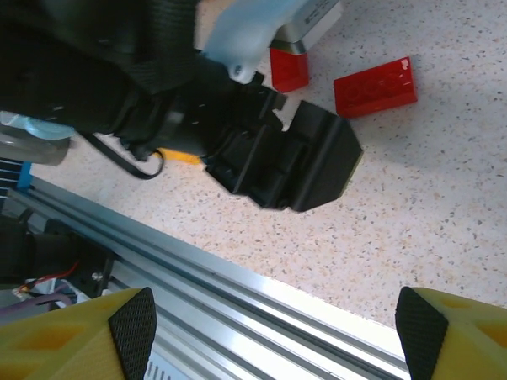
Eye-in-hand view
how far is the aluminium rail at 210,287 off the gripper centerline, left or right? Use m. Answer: It comes to 0.068 meters left.
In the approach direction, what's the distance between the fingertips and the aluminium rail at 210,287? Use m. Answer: Still 0.205 meters.
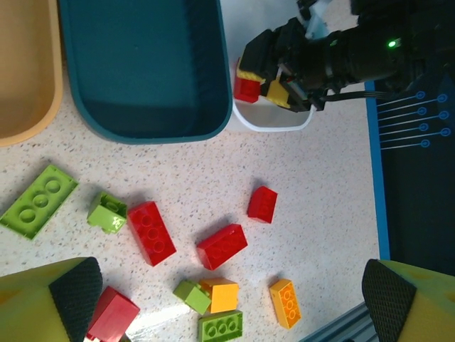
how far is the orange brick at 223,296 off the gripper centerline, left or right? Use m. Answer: It comes to 0.009 meters left.
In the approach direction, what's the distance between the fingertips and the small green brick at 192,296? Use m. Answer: Still 0.144 meters.
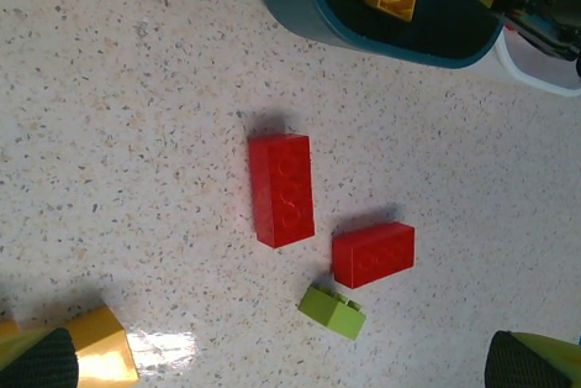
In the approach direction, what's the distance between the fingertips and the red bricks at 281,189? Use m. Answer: Still 0.182 meters.
